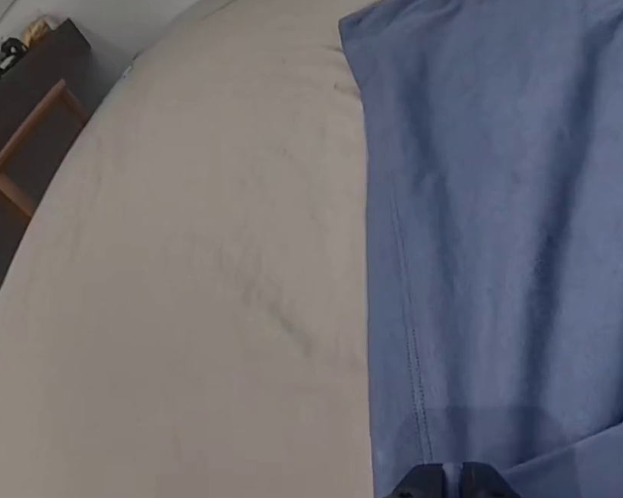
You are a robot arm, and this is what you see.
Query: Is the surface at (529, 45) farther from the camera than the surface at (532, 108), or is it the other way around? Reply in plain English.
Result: In terms of distance to the camera, between the surface at (529, 45) and the surface at (532, 108) the larger belongs to the surface at (529, 45).
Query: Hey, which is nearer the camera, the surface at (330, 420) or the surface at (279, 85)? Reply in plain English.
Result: In this photo, of the surface at (330, 420) and the surface at (279, 85), the one closer to the camera is the surface at (330, 420).
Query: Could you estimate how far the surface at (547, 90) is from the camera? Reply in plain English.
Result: From the viewpoint of this photo, the surface at (547, 90) is 21.5 cm away.
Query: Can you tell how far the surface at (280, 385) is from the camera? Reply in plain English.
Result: The distance between the camera and the surface at (280, 385) comes out to 21.0 cm.
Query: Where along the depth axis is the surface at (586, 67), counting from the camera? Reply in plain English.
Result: Seen from the camera, the surface at (586, 67) lies at a depth of 20.9 cm.
